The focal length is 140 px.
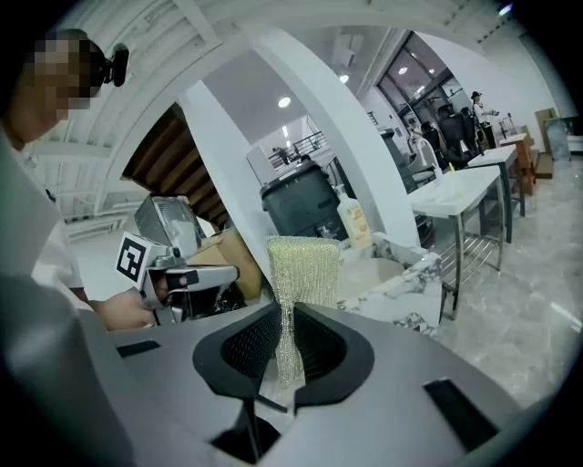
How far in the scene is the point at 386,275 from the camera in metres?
0.477

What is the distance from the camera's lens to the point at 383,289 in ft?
0.921

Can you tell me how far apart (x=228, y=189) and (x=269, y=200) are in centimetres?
32.1

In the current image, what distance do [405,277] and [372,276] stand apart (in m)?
0.296

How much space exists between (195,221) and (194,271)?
1.816 meters

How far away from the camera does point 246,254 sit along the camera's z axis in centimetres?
101.5

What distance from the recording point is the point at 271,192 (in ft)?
3.362

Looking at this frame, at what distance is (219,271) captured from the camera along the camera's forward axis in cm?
18.6

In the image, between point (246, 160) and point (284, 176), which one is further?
point (246, 160)

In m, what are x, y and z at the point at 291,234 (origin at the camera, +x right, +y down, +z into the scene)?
(0.014, 0.006, 1.069)

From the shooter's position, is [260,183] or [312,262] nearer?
[312,262]

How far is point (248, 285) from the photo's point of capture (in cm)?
88.1

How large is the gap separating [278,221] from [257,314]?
39.96 inches

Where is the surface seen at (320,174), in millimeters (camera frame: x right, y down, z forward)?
(240, -460, 1005)

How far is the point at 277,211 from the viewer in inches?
41.43

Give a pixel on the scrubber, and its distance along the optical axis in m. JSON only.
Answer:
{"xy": [306, 265], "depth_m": 0.110}

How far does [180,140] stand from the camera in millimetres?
1318

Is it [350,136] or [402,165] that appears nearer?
[350,136]
